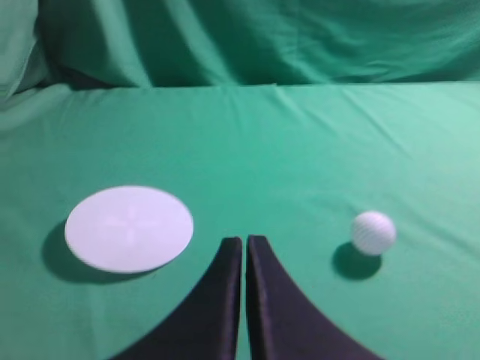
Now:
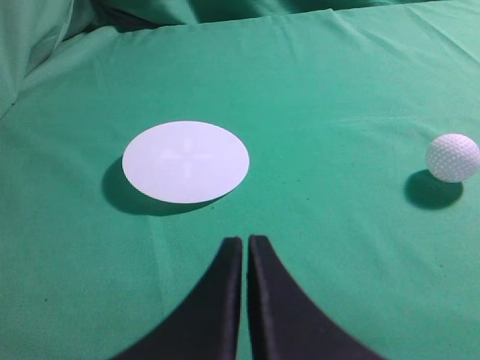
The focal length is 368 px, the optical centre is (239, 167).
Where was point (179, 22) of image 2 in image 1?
[133, 85]
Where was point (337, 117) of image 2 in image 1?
[276, 188]
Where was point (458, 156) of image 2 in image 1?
[376, 232]
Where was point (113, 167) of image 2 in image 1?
[55, 232]
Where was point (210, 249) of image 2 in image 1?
[149, 320]
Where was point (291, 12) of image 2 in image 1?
[239, 84]
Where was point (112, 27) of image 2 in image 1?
[66, 84]
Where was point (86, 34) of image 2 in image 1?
[39, 90]
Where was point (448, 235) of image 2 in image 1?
[368, 306]
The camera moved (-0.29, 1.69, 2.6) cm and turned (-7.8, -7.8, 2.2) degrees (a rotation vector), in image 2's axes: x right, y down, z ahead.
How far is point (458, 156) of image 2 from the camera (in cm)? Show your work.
Same point in image 1: (376, 232)
Lens distortion: small
Without the rotation = (376, 232) rotated by (7.8, 7.8, -2.2) degrees = (436, 177)
Disparity in x = 436 − 458 = -22 px
Pixels from centre = 436 − 239 = 197 px
Depth = (focal length × move right − pixels from centre × move ahead) ÷ disparity = (368 × (-0.29) − 197 × 2.6) ÷ (-22) = (-106.72 − 512.2) ÷ (-22) = -618.92 ÷ (-22) = 28.1 cm
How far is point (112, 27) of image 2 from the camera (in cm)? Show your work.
Same point in image 1: (66, 84)
Lens distortion: small
Without the rotation = (66, 84) rotated by (7.8, 7.8, -2.2) degrees = (115, 41)
Disparity in y = 41 − 27 = 14 px
Pixels from centre = 41 − 167 = -126 px
Depth = (focal length × move down − pixels from centre × move ahead) ÷ disparity = (368 × 1.69 − (-126) × 2.6) ÷ 14 = (621.92 − (-327.6)) ÷ 14 = 949.52 ÷ 14 = 67.8 cm
